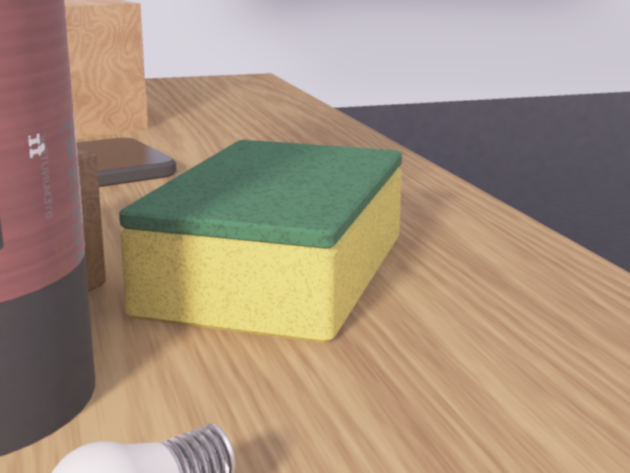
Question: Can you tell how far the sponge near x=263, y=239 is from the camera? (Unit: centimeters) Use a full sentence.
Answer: The sponge near x=263, y=239 has a depth from the camera of 27.6 centimeters.

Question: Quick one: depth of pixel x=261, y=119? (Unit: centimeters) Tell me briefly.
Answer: In camera coordinates, pixel x=261, y=119 has a depth of 61.9 centimeters.

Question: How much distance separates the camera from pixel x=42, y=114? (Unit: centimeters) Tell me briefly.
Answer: Judging by eye, pixel x=42, y=114 is 21.1 centimeters from the camera.

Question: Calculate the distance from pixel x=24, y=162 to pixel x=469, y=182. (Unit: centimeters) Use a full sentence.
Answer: A straight line from pixel x=24, y=162 to pixel x=469, y=182 would be 352.1 centimeters long.

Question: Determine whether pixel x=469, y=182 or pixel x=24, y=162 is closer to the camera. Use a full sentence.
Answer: Between pixel x=24, y=162 and pixel x=469, y=182, the nearer to the camera turns out to be pixel x=24, y=162.

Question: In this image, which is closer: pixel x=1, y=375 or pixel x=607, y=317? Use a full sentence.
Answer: Of pixel x=1, y=375 and pixel x=607, y=317, the shallower in depth is pixel x=1, y=375.

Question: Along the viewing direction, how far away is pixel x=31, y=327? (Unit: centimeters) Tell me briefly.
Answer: Along the camera's viewing axis, pixel x=31, y=327 is 21.9 centimeters out.

